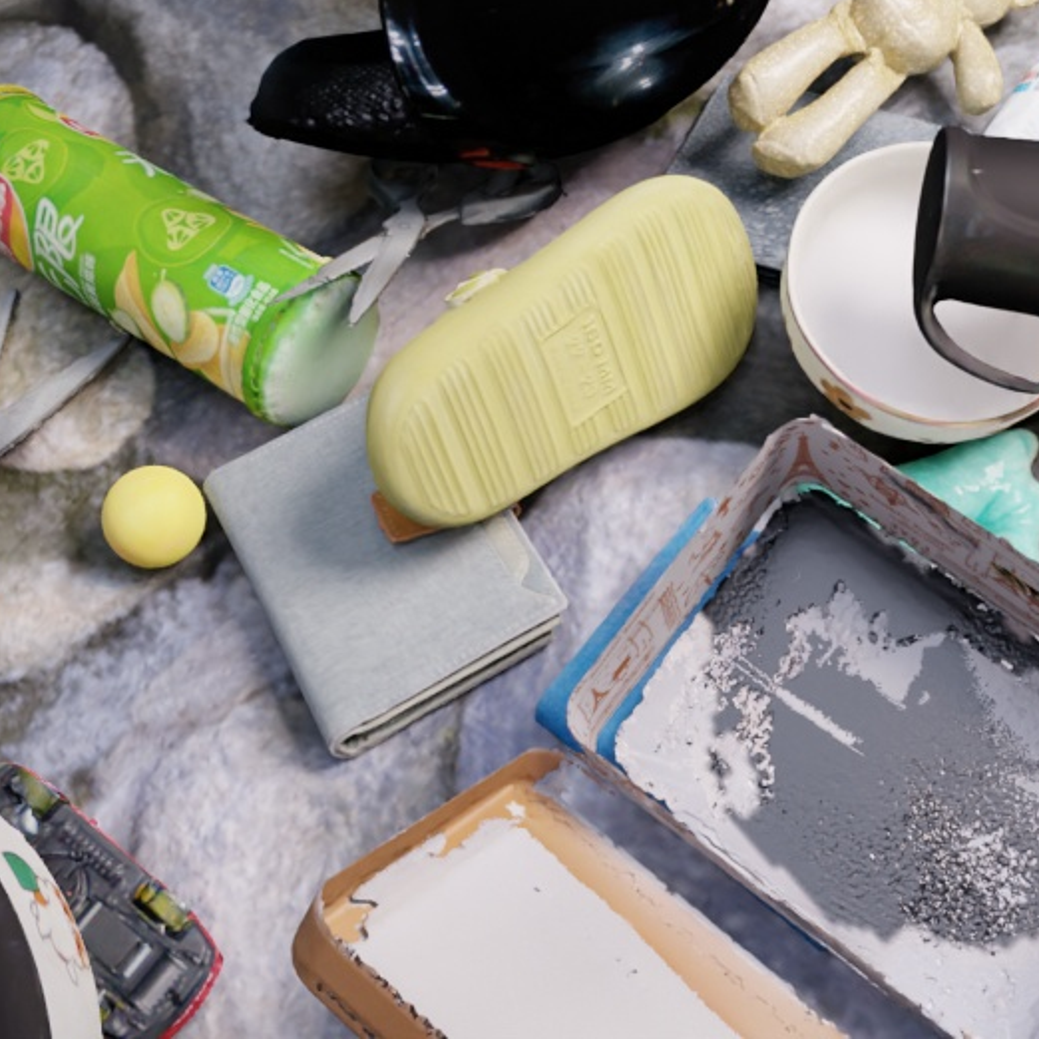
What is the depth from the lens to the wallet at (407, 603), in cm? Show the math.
Opposite edges: (315, 419), (458, 698)
True size across the line of sight: about 12.0 cm
Size in the image = sqrt((458 - 315)^2 + (698 - 419)^2) = 314 px
Focal length: about 1830 px
Distance from the camera = focal length * true size / size in the image = 1830 * 12.0 / 314 = 69.9 cm
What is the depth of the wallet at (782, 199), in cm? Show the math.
Opposite edges: (760, 278), (933, 122)
True size across the line of sight: about 9.8 cm
Size in the image = sqrt((933 - 760)^2 + (278 - 122)^2) = 233 px
Distance from the camera = focal length * true size / size in the image = 1830 * 9.8 / 233 = 77.0 cm
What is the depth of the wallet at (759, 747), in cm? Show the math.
Opposite edges: (641, 677), (954, 924)
True size across the line of sight: about 13.9 cm
Size in the image = sqrt((954 - 641)^2 + (924 - 677)^2) = 399 px
Distance from the camera = focal length * true size / size in the image = 1830 * 13.9 / 399 = 63.8 cm
